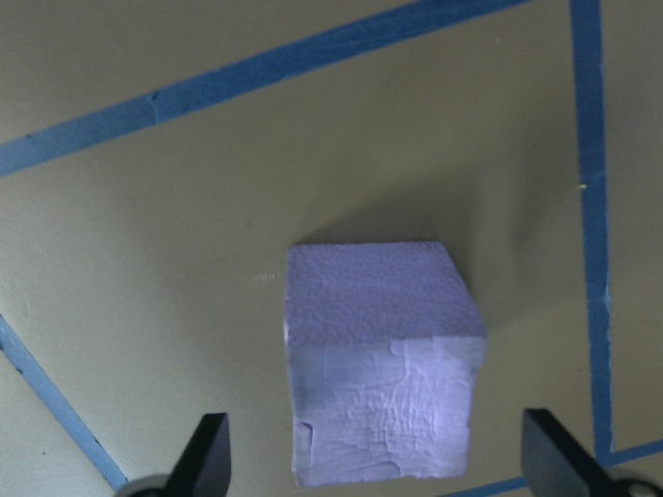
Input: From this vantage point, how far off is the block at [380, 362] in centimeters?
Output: Estimated at 13.8 cm.
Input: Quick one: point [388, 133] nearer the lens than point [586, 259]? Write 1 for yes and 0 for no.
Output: 1
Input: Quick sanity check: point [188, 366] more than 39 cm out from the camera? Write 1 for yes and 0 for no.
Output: 0
